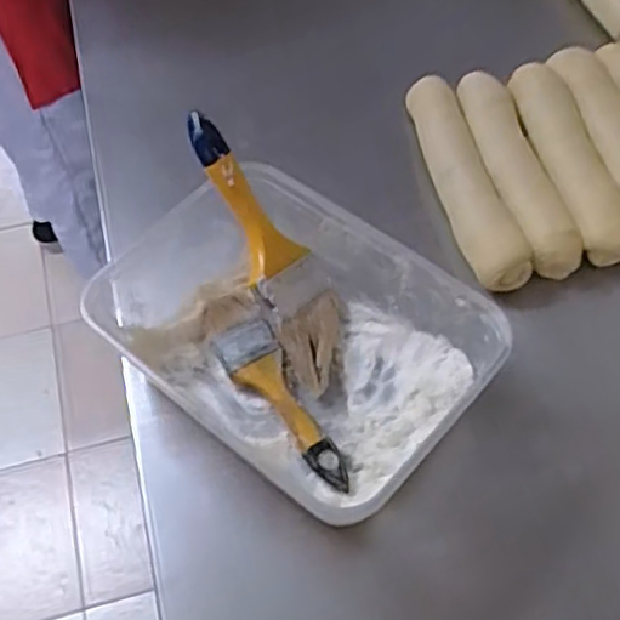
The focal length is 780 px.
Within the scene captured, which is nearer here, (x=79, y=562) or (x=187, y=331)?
(x=187, y=331)

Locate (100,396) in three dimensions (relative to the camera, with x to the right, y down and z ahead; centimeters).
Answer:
(-41.0, 16.8, 150.2)

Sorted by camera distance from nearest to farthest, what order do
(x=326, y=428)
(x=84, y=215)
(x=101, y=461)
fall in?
(x=326, y=428), (x=84, y=215), (x=101, y=461)

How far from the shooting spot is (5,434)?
1523 mm

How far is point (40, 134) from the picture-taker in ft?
3.847

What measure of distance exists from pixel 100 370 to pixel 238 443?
992mm

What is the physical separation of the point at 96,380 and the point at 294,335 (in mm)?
1016

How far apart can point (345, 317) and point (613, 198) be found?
255 mm

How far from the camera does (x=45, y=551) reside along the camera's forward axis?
1.426 m

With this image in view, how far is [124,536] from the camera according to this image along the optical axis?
1427 millimetres

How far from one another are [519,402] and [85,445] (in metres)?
1.112

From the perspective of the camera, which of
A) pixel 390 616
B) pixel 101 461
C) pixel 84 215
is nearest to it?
pixel 390 616

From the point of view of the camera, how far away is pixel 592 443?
22.01 inches

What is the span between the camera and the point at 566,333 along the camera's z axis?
63.1 cm

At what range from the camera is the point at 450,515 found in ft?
1.743

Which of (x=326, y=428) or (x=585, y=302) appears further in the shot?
(x=585, y=302)

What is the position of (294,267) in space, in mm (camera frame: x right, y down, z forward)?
(-13, -33, 612)

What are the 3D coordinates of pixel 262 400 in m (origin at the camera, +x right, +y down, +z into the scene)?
(-0.036, 0.069, 0.590)

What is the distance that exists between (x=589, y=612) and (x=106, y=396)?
115.7 cm

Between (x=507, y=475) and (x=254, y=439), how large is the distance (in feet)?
0.600

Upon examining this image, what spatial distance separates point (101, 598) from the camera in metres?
1.362

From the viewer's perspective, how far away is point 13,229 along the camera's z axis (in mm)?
1842

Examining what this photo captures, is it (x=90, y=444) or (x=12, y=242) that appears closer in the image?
(x=90, y=444)
